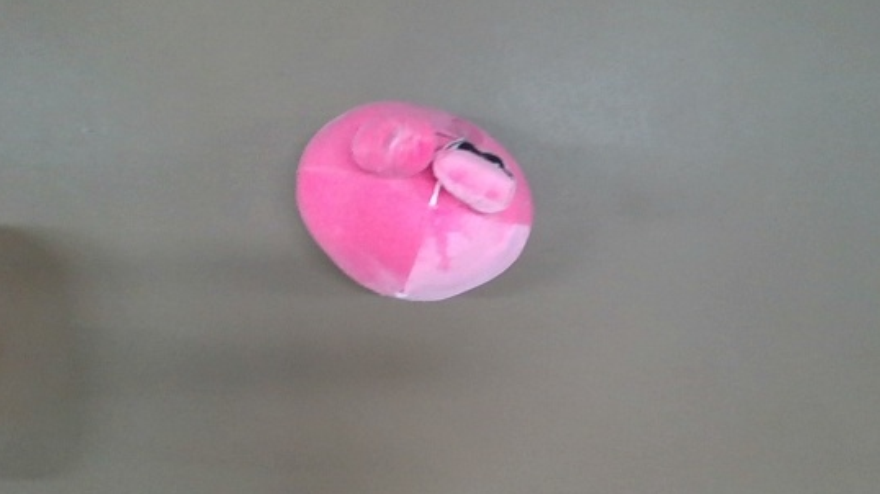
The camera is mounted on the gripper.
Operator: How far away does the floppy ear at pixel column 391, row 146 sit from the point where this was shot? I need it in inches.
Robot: approx. 16.6 in
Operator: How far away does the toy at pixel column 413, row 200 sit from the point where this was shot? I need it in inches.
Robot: approx. 17.4 in
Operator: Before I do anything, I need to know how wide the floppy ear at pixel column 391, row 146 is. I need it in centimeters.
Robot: approx. 3.9 cm
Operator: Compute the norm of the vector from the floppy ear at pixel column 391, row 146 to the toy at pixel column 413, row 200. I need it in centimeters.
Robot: approx. 4.1 cm
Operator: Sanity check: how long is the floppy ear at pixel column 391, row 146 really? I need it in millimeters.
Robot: approx. 60 mm
